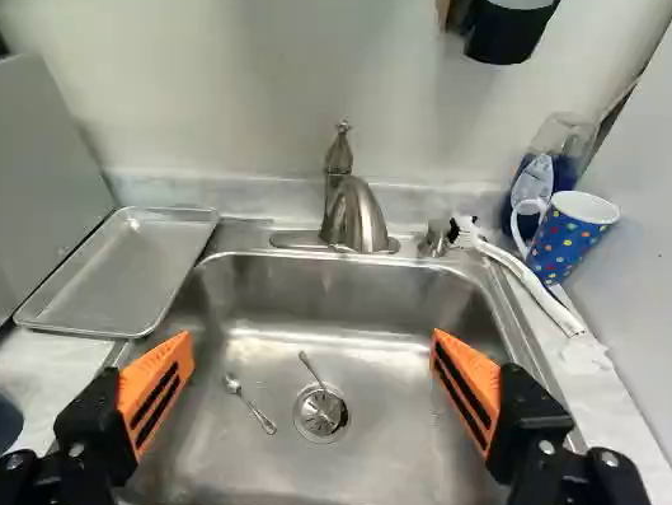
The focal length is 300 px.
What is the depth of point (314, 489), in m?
0.470
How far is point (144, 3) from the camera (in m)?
0.431
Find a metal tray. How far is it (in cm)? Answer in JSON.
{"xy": [114, 289], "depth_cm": 49.0}
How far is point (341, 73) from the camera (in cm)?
47.4
